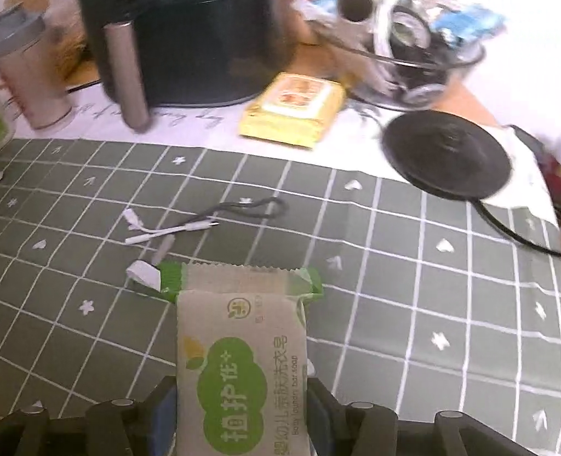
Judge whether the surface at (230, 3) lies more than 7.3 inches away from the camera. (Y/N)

Y

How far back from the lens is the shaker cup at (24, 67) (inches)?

17.0 inches

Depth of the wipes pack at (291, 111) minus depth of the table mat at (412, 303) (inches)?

4.6 inches

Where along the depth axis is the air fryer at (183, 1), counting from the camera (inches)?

15.6 inches

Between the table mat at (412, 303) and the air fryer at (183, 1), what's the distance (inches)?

15.0 inches

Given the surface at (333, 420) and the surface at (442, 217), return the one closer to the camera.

the surface at (333, 420)

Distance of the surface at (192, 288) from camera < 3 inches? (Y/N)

N

